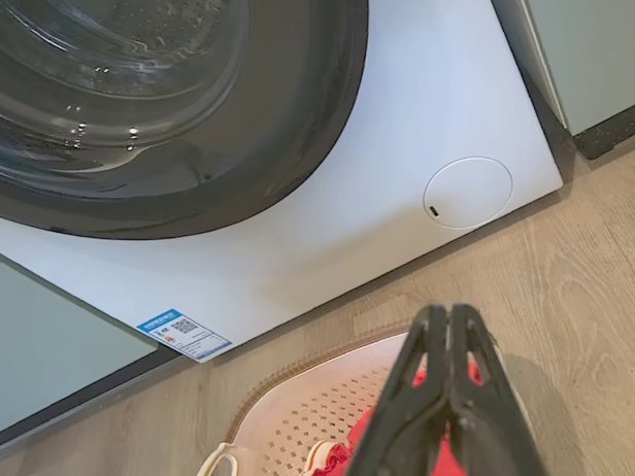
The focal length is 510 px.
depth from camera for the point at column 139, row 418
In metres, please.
0.921 m.
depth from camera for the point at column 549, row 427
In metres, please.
0.475 m.
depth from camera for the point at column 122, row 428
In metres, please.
0.934 m.
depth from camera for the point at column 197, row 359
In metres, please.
0.844 m.
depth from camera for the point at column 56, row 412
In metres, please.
0.973 m.
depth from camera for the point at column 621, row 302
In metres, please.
0.497 m.
